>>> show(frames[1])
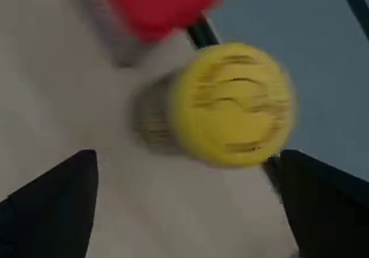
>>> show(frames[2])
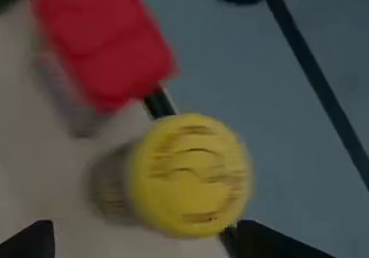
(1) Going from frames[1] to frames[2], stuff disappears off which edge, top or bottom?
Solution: Bottom
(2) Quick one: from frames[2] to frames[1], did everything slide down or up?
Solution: Up
